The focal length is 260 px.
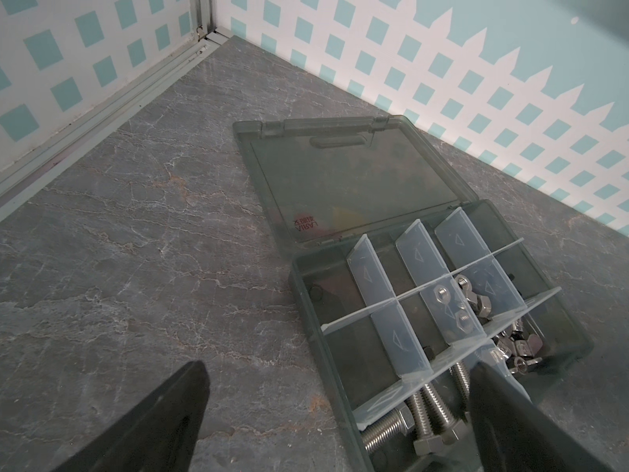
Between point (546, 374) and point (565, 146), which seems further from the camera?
point (565, 146)

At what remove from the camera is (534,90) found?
1.338 ft

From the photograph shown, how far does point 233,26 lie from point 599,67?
0.61m

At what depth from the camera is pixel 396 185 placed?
1.260 ft

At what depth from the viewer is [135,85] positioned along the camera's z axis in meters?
0.41

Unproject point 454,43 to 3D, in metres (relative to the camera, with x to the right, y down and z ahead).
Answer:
(0.227, -0.293, 0.401)

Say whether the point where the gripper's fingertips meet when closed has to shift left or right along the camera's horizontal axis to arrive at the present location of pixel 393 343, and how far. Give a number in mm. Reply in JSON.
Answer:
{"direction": "right", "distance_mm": 69}

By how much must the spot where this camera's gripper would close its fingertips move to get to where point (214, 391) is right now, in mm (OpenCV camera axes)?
(-86, 68, 125)

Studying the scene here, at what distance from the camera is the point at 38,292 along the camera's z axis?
22.6 centimetres

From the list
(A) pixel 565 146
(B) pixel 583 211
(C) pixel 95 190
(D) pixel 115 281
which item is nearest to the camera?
(D) pixel 115 281

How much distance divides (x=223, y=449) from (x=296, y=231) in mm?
180

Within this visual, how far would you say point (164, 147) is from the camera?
31.8 centimetres

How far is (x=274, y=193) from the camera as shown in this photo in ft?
1.06

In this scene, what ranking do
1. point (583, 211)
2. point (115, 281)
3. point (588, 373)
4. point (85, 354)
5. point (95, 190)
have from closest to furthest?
point (85, 354) < point (115, 281) < point (95, 190) < point (588, 373) < point (583, 211)

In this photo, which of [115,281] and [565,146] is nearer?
[115,281]

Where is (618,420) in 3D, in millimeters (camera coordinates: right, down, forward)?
(364, 207, 293)

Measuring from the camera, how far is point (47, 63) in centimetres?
30.8

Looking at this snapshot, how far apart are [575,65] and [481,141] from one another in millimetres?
163

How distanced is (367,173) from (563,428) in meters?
0.36

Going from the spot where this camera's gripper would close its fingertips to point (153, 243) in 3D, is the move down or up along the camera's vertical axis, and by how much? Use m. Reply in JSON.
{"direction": "up", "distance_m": 0.042}

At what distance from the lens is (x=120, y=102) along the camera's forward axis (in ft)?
1.27

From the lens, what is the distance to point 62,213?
0.26m

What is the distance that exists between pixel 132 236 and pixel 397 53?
0.47 meters

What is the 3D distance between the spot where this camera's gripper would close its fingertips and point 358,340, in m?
0.18

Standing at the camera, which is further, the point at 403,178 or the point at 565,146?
the point at 565,146

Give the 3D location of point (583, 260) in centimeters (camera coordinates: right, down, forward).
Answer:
(46.4, 3.9, 41.9)

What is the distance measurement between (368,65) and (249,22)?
230 mm
